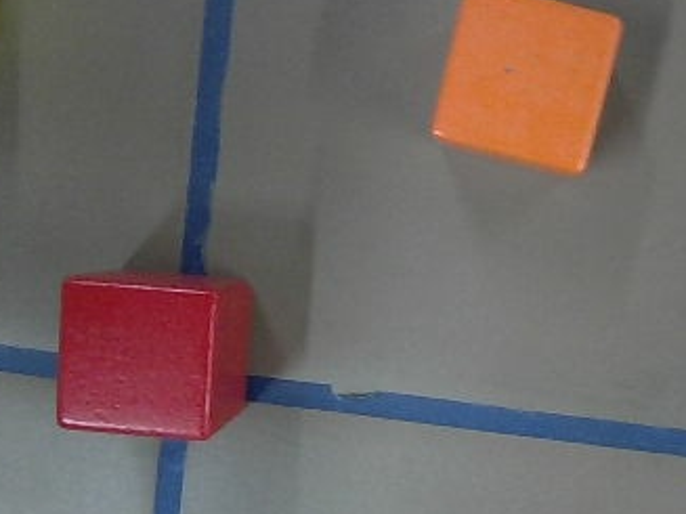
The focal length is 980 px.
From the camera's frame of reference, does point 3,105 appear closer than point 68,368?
No

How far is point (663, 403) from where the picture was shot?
344 mm

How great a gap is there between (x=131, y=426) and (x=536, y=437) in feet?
0.465

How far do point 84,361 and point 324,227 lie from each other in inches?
3.73

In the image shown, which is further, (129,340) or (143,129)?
(143,129)

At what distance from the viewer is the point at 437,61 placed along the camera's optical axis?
13.81 inches

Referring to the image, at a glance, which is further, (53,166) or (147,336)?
(53,166)

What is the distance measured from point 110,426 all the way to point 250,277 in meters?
0.076

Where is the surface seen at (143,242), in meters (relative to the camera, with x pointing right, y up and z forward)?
(-0.072, 0.005, 0.370)

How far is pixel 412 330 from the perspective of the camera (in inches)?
14.04

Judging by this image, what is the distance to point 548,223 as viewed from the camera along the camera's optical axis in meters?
0.347

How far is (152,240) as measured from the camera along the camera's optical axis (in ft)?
1.211

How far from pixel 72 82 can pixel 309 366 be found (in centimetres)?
13.2

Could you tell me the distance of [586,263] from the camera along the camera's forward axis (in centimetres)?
34.6

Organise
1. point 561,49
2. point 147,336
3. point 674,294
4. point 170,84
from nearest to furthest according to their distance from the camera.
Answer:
point 561,49, point 147,336, point 674,294, point 170,84

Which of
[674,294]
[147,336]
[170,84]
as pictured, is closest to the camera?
[147,336]

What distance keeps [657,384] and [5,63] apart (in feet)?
0.859

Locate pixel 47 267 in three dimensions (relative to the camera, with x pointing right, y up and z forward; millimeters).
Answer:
(-107, -4, 375)

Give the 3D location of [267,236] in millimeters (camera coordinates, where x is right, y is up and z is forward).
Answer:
(-27, 7, 363)

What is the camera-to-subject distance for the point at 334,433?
363mm

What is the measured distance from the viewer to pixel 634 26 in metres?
0.340

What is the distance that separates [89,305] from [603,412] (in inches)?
7.12

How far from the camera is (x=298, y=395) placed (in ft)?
1.194
